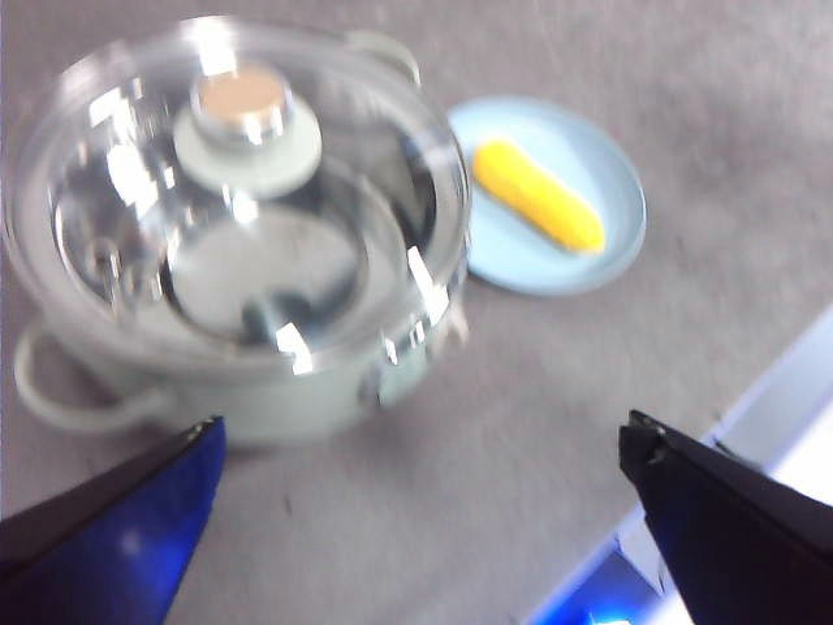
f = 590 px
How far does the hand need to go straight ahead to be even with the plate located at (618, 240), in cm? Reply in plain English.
For the fingertips to be even with the plate located at (618, 240), the arm must advance 37.5 cm.
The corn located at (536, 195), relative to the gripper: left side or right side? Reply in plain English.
With the gripper as reference, the corn located at (536, 195) sits to the right.
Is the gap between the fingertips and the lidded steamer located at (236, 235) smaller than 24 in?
yes
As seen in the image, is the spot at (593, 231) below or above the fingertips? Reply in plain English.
The spot at (593, 231) appears above the fingertips in the image.
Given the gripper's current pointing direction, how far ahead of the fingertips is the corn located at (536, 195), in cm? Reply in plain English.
Along the tool axis, the corn located at (536, 195) sits beyond the tool tip by 37.7 cm.
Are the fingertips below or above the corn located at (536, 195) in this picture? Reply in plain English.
The fingertips appear below the corn located at (536, 195) in the picture.
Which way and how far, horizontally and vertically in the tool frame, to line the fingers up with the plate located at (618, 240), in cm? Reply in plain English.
The alignment correction needed for the plate located at (618, 240) in the gripper frame is 15.8 cm right and 4.4 cm down.
